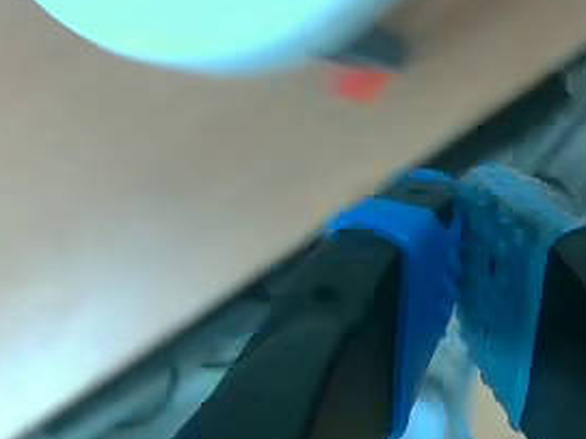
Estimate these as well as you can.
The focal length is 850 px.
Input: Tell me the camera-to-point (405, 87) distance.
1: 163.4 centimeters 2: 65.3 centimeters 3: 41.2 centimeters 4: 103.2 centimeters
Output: 3
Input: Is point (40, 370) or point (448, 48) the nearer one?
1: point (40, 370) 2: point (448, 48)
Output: 2
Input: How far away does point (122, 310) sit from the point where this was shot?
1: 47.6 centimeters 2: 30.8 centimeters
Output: 1
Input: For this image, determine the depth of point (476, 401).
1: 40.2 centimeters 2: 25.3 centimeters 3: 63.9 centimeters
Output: 1
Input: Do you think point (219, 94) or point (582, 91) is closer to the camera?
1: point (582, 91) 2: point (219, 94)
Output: 2
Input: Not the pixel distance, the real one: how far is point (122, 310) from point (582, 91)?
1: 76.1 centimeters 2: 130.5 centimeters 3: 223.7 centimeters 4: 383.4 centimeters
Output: 1
